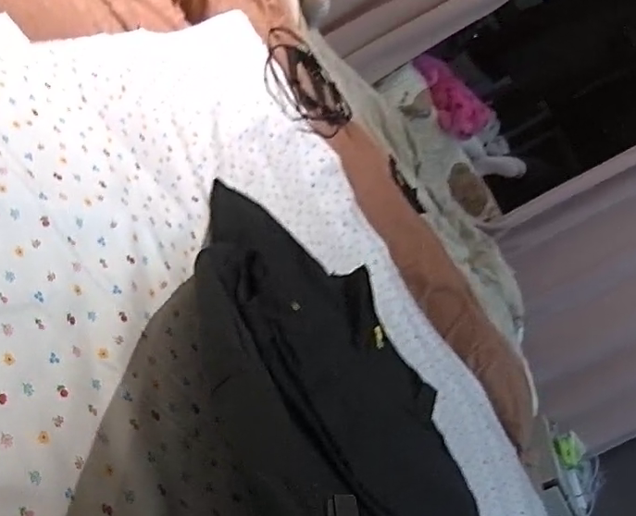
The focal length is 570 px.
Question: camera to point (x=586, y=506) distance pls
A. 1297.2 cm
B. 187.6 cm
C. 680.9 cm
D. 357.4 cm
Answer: B.

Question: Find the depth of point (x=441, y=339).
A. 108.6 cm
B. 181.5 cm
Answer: A.

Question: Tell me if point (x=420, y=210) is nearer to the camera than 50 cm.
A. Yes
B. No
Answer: B.

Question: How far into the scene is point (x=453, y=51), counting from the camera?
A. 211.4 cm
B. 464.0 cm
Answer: A.

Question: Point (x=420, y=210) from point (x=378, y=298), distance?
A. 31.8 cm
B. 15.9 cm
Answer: A.

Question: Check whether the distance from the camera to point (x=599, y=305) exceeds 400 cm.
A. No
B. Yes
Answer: A.

